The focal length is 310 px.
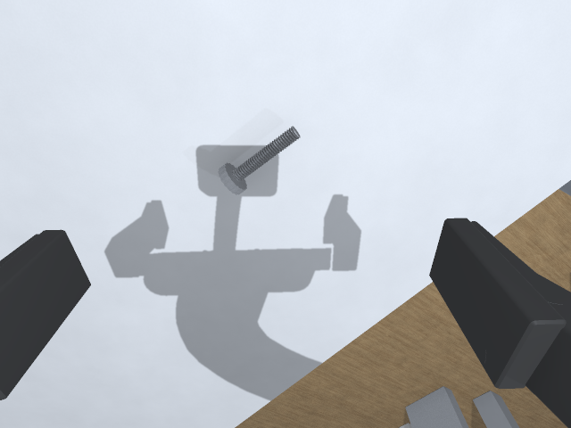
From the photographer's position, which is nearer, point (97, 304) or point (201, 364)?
point (97, 304)

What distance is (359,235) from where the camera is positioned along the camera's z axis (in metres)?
0.217

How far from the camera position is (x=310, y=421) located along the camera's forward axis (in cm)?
177.4

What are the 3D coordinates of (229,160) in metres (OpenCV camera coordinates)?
(-0.034, -0.033, 0.186)

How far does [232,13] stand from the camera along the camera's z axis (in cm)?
14.7

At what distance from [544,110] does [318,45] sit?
133 millimetres

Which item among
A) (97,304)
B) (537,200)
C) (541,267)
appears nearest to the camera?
(537,200)

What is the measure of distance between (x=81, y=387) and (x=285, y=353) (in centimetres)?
21.2

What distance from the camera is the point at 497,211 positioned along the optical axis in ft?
0.685

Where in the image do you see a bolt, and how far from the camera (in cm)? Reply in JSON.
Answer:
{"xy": [238, 174], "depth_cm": 17.8}

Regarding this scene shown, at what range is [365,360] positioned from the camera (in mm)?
1475

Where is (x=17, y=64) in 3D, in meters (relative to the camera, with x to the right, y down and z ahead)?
(-0.137, -0.076, 0.157)

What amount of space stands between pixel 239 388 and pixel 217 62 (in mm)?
302

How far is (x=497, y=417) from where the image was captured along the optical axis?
60.73 inches

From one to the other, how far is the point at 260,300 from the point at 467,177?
17.3 cm

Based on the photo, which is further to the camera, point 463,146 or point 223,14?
point 463,146

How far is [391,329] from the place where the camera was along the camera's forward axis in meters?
1.357

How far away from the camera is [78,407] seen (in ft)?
1.084
